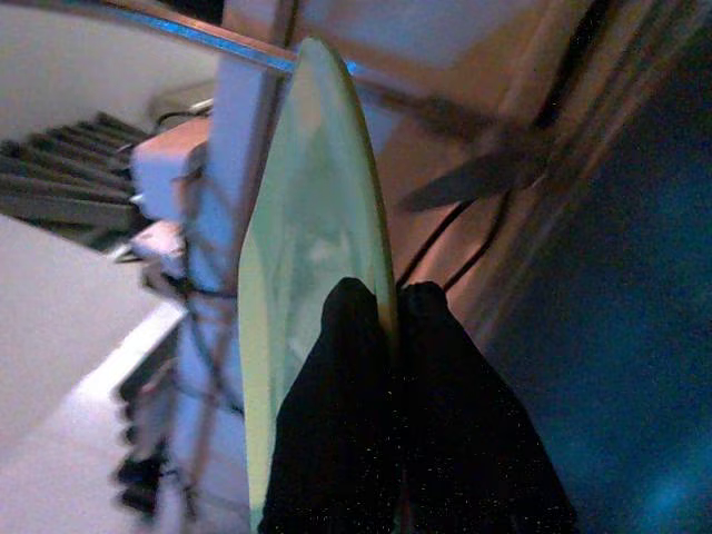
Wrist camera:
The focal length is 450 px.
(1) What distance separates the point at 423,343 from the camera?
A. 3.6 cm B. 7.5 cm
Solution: B
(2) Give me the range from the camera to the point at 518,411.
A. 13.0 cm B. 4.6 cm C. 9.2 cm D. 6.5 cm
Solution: D
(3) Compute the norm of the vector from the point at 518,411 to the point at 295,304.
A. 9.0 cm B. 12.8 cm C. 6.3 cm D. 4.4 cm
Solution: B
